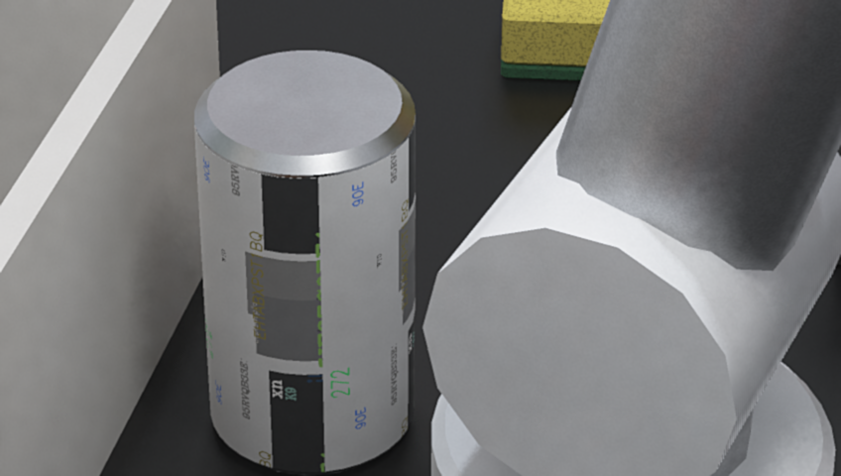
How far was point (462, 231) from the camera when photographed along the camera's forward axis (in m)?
0.901

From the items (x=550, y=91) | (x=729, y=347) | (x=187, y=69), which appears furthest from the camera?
(x=550, y=91)

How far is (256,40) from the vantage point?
39.67 inches

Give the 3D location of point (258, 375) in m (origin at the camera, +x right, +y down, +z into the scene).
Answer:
(-0.050, 0.042, 0.769)

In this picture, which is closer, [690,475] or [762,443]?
[690,475]

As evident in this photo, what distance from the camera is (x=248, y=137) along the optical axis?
73.0 centimetres

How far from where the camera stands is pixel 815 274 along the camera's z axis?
721 mm

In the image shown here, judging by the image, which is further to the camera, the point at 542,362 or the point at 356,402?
the point at 356,402

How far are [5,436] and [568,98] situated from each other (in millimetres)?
341

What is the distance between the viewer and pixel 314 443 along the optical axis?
0.781 metres

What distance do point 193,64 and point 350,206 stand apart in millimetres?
124

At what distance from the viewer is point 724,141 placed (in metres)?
0.647

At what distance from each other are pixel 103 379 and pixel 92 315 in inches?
1.12

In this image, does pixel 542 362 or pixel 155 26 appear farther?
pixel 155 26

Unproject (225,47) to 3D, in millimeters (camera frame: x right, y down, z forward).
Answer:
(-78, -76, 1003)

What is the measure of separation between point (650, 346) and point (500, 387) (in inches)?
2.07

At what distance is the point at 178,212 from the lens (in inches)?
32.99

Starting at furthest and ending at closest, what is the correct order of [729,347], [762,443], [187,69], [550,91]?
[550,91] → [187,69] → [762,443] → [729,347]

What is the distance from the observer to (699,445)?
684mm

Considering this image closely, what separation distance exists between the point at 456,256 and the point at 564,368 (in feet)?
0.141

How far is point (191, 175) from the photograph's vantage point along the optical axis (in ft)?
2.782

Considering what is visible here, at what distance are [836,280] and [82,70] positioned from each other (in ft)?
0.894

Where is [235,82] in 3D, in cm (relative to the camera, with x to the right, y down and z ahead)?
(-5.6, -4.7, 75.4)
